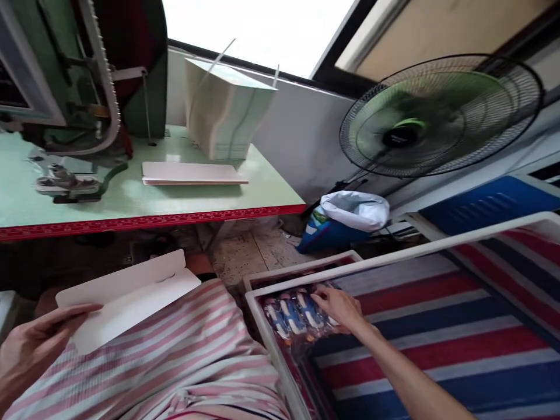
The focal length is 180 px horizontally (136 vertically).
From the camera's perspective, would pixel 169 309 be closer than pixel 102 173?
No

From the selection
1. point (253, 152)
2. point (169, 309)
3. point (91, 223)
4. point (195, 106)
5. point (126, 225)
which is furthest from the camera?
point (253, 152)

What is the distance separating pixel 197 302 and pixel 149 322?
0.118 metres

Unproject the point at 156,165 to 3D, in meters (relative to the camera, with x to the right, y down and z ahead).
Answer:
(-0.297, -0.145, 0.390)

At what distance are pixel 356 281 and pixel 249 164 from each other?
83.7 cm

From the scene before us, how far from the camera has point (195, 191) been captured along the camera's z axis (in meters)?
0.398

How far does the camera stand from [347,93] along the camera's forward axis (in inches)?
39.73

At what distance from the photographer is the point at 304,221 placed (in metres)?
1.456

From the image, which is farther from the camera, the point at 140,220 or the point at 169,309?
the point at 169,309

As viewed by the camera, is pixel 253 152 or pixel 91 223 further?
pixel 253 152

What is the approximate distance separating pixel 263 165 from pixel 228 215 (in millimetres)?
302

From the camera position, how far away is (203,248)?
98.0 cm

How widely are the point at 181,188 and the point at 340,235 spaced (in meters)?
1.183

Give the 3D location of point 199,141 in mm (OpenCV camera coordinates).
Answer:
(-247, -285, 532)

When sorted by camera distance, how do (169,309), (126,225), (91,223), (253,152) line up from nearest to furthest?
(91,223) → (126,225) → (169,309) → (253,152)

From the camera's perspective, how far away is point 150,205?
31.4cm

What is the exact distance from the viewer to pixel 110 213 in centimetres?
26.1

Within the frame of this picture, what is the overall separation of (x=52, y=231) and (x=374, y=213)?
1322 millimetres

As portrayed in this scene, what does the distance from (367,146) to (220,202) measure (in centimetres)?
78.0

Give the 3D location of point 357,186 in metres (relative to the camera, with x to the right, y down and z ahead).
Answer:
(0.609, -0.263, 1.747)

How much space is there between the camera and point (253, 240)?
129.4cm

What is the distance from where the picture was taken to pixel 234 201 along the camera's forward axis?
432 mm

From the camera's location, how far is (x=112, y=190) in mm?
299
